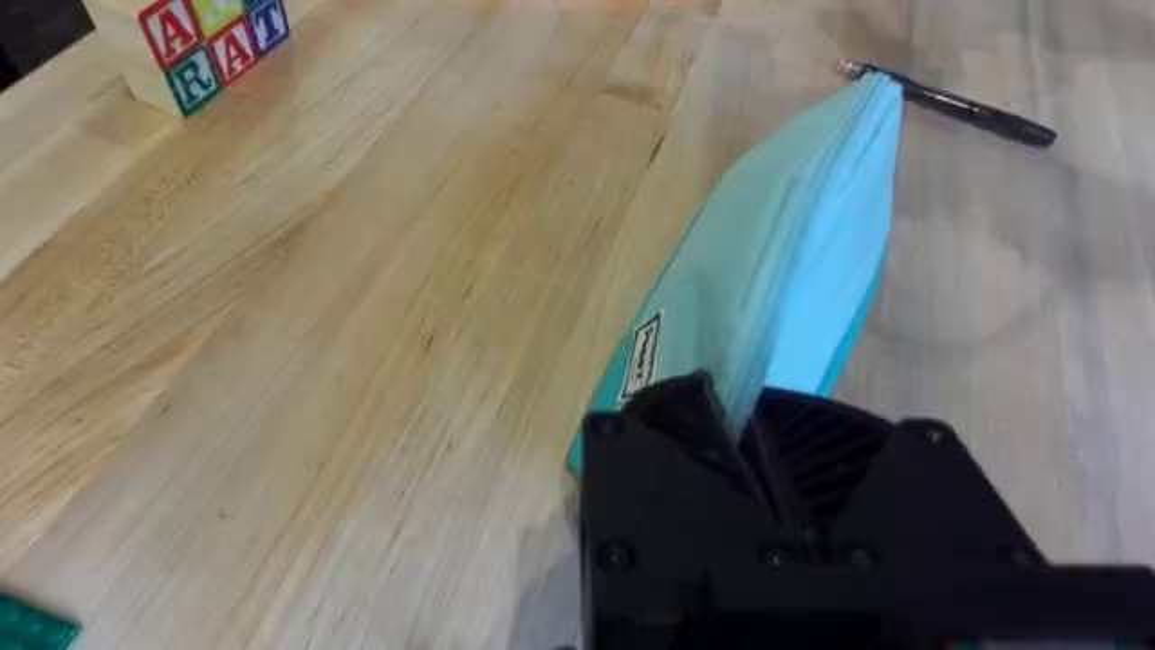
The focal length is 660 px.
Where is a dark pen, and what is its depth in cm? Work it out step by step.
Location: (984, 116)
Endpoints: (838, 65), (1052, 140)
Apparent span = √((1052 - 838)² + (140 - 65)²) = 227 px
True span ≈ 14.0 cm
Depth = focal length × true span / apparent span = 660 × 14.0 / 227 = 40.7 cm
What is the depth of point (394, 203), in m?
0.33
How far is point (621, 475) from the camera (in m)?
0.12
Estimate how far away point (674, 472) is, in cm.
12.2
